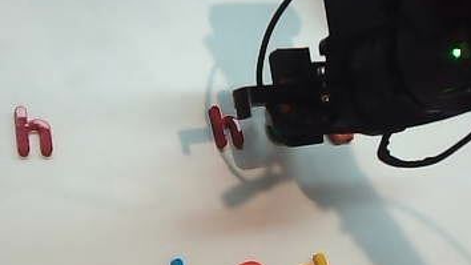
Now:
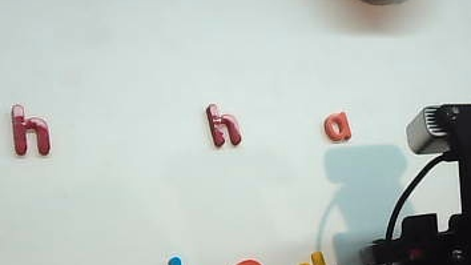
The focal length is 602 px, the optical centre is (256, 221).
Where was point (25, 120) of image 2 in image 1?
[28, 121]
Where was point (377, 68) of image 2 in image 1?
hidden
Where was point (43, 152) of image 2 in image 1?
[45, 153]
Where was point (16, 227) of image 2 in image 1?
[17, 227]
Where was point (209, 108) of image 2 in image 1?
[211, 110]
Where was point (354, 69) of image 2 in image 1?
hidden
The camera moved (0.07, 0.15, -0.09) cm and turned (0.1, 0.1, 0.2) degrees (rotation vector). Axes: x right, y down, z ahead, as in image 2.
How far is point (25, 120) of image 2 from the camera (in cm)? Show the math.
Same point in image 1: (28, 121)
Lens distortion: small
Without the rotation = (28, 121) rotated by (-0.1, -0.1, -0.2) degrees = (27, 123)
Shift in y = 123 - 120 = 3 px, too small to triangulate
Depth by eye ~ 38.4 cm
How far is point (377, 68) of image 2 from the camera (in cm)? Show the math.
Same point in image 1: hidden, so can't triangulate
Depth by eye ~ 52.7 cm
